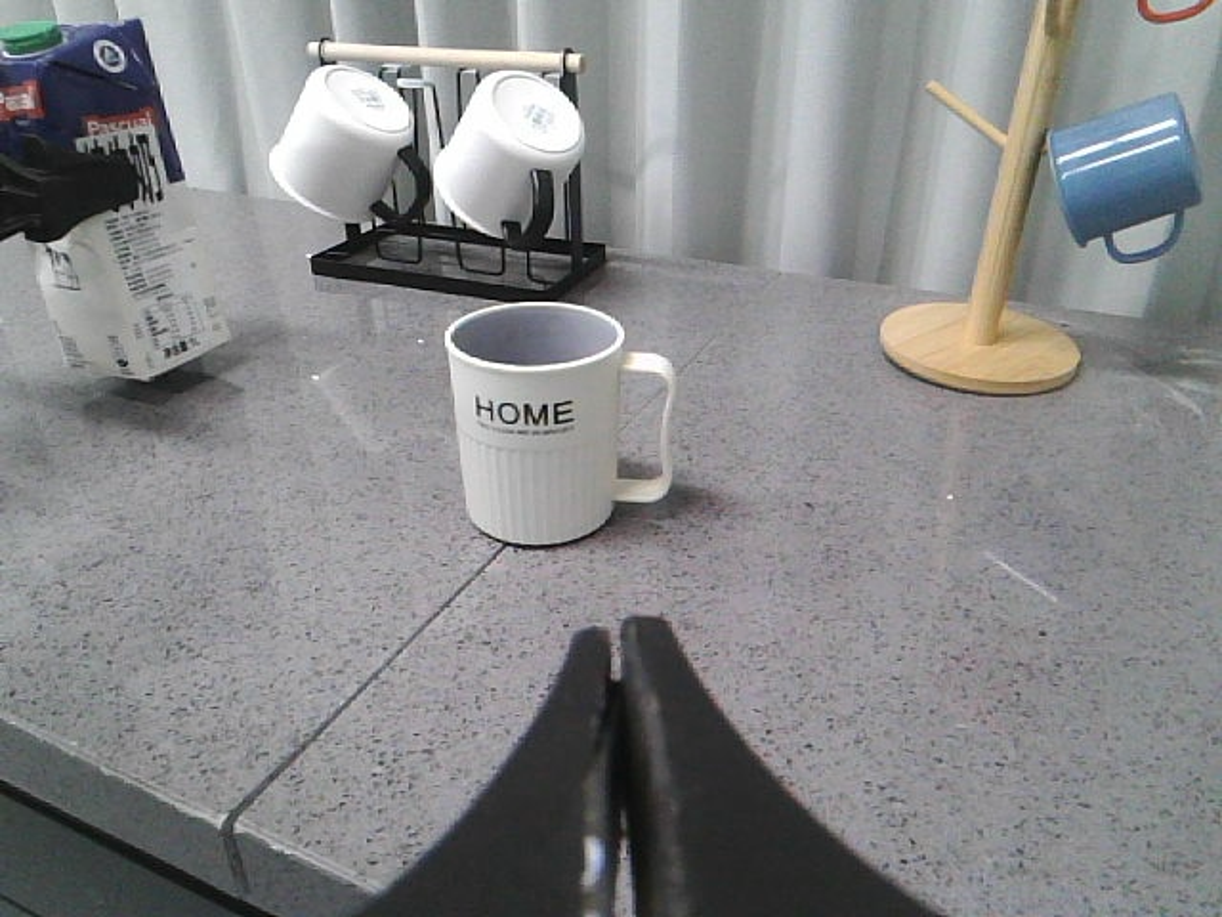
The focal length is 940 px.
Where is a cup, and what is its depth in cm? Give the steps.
Position in the image: (520, 342)
Edges: (553, 302), (582, 535)
Size in pixels = sqrt((582 - 553)^2 + (535 - 302)^2) = 235 px
Physical size: about 11.5 cm
Distance = focal length * physical size / size in pixels = 940 * 11.5 / 235 = 46.0 cm
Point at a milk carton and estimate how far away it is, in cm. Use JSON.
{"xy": [125, 281], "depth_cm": 55.8}
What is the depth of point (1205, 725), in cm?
35.2
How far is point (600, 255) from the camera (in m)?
0.81
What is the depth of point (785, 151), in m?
0.80
